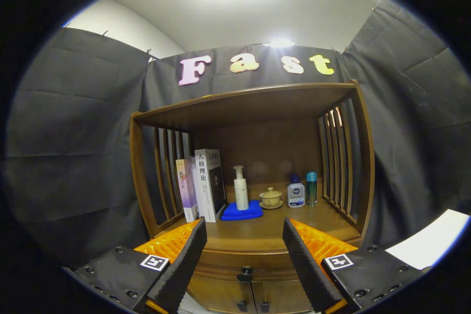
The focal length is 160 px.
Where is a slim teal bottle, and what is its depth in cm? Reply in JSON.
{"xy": [311, 177], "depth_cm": 50.9}
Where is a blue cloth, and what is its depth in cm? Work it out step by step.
Pixel: (233, 214)
Edge pixels: (222, 213), (261, 207)
Size in the image = √((261 - 222)² + (213 - 207)²) = 39 px
Physical size ≈ 12.5 cm
Depth = focal length · physical size / size in the image = 160 · 12.5 / 39 = 51.3 cm
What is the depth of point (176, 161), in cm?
45.8
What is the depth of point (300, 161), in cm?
60.8
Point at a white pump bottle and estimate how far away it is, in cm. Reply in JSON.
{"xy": [240, 181], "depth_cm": 54.0}
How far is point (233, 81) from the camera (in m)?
1.128
